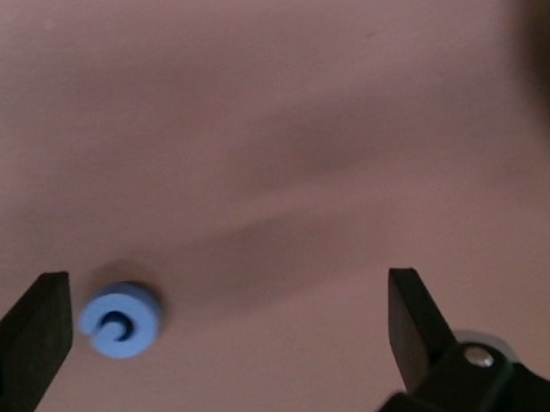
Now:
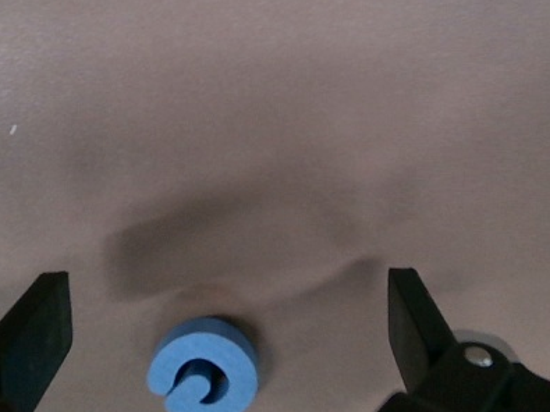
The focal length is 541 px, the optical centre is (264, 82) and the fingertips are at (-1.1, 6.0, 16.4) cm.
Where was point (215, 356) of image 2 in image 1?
[128, 310]
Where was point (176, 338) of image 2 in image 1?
[100, 296]
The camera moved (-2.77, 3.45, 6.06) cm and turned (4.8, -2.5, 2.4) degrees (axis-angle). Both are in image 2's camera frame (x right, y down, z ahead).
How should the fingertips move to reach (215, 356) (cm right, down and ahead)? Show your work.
In image 1: (128, 310)
Lens distortion: small
Without the rotation = (128, 310) rotated by (-4.8, 2.5, -2.4) degrees = (159, 368)
Shift in x = 159 - 215 = -56 px
Pixels from centre = 159 - 264 = -105 px
Depth = (focal length * move right - pixels from centre * move ahead) / shift = (541 * (-2.77) - (-105) * 6.06) / (-56) = (-1498.57 - (-636.3)) / (-56) = -862.27 / (-56) = 15.4 cm
Right of the camera = (x - centre x) * depth / focal length = (215 - 264) * 15.4 / 541 = -1.4 cm
Down from the camera = (y - centre y) * depth / focal length = (356 - 82) * 15.4 / 541 = 7.8 cm
Offset = (right, down, depth) - fingertips = (-1.4, 7.8, 15.4) - (-1.1, 6.0, 16.4) = (-0.3, 1.8, -1.0) cm
Is that point where the fingertips would close? maybe
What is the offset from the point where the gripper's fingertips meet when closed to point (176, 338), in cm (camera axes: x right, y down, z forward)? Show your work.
In image 1: (100, 296)
Lens distortion: small
Without the rotation = (100, 296) rotated by (-4.8, 2.5, -2.4) degrees = (130, 354)
Shift in x = 130 - 176 = -46 px
Pixels from centre = 130 - 264 = -134 px
Depth = (focal length * move right - pixels from centre * move ahead) / shift = (541 * (-2.77) - (-134) * 6.06) / (-46) = (-1498.57 - (-812.04)) / (-46) = -686.53 / (-46) = 14.9 cm
Right of the camera = (x - centre x) * depth / focal length = (176 - 264) * 14.9 / 541 = -2.4 cm
Down from the camera = (y - centre y) * depth / focal length = (338 - 82) * 14.9 / 541 = 7.1 cm
Offset = (right, down, depth) - fingertips = (-2.4, 7.1, 14.9) - (-1.1, 6.0, 16.4) = (-1.3, 1.1, -1.5) cm
Is that point where the fingertips would close? maybe
